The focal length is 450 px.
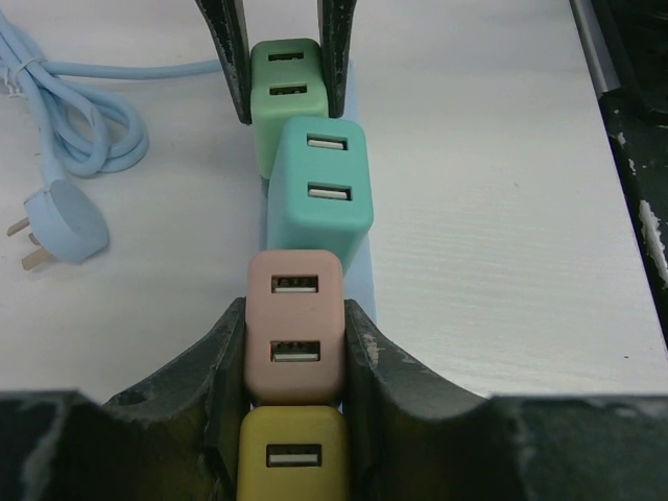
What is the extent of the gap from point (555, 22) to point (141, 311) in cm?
30.7

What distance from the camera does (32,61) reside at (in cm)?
23.1

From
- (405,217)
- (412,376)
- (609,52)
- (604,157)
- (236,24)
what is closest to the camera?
(412,376)

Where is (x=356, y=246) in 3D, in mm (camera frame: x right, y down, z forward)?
(6, -1, 129)

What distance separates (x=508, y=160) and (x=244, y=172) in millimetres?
139

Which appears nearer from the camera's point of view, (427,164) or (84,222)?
(84,222)

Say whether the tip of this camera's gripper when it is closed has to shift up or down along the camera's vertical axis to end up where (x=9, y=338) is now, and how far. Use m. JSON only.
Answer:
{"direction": "down", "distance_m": 0.020}

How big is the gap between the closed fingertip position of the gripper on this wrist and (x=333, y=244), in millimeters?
32

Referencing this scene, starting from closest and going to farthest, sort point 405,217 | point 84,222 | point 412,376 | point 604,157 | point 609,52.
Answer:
point 412,376 < point 84,222 < point 405,217 < point 604,157 < point 609,52

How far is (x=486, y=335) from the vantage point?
195mm

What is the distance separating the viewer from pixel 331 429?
10.2cm

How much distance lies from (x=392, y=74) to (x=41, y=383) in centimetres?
24.6

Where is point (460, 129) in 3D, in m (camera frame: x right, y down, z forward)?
(0.069, -0.066, 0.253)

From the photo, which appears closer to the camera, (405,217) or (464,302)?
(464,302)

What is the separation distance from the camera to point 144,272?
207 mm

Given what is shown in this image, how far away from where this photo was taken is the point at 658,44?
0.908ft

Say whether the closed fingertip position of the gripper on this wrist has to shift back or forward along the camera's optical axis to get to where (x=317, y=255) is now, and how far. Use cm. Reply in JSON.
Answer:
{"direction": "back", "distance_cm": 2.6}

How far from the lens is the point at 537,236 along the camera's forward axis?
0.219 meters

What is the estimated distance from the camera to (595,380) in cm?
18.6

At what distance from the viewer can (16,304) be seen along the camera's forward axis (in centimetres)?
19.8

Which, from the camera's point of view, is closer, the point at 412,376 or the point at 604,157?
the point at 412,376

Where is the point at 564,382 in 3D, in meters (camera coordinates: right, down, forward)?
(0.092, 0.053, 0.185)

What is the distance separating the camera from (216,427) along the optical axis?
0.083 m

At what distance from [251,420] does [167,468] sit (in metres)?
0.049

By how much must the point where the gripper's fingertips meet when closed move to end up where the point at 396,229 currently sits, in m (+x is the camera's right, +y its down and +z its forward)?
(0.041, -0.029, 0.072)

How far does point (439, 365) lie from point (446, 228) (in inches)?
2.66

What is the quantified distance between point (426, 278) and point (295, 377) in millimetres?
113
